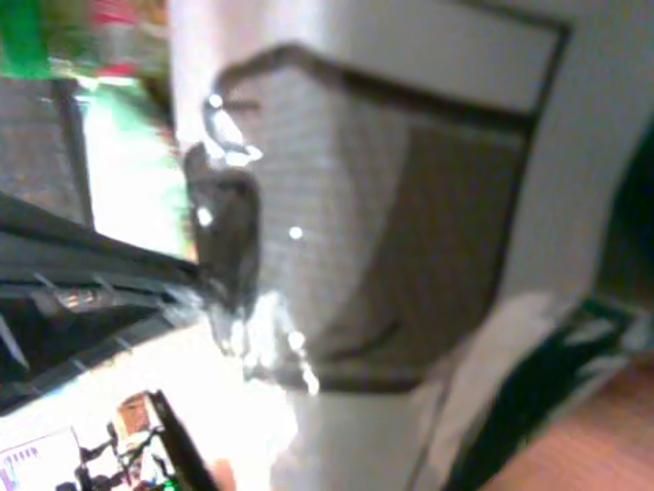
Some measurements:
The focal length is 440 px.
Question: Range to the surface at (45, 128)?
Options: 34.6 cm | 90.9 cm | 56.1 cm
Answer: 56.1 cm

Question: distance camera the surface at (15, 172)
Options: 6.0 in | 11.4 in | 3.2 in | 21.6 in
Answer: 21.6 in

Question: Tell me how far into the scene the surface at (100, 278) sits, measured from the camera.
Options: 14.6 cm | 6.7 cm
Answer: 14.6 cm

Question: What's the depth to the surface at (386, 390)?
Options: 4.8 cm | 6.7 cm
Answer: 6.7 cm

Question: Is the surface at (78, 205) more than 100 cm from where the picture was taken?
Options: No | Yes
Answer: No

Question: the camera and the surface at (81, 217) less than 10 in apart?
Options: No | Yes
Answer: No

